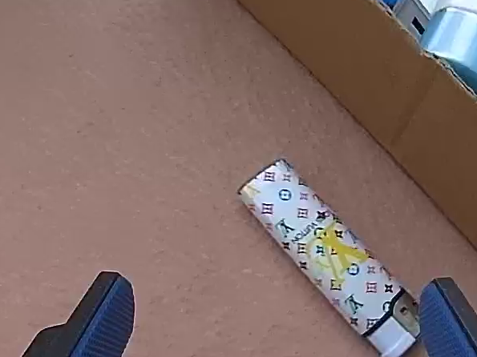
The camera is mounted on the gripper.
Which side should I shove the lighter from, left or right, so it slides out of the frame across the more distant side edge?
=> right
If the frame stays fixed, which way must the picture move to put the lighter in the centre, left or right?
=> left
